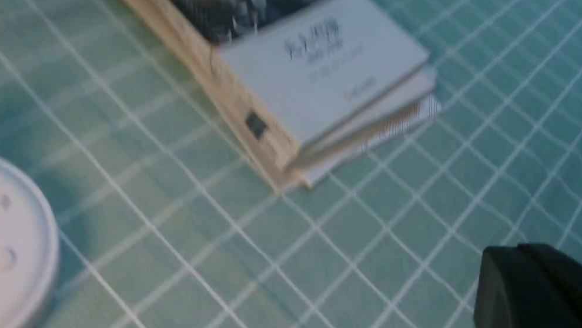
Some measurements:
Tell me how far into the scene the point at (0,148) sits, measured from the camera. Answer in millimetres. Roughly 416 millimetres from the viewpoint.
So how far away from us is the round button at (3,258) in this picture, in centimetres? Roughly 34 centimetres from the viewpoint.
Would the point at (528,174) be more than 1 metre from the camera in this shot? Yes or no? no
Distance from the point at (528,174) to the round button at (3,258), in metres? 0.48 metres or so.
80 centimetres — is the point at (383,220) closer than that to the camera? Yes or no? yes
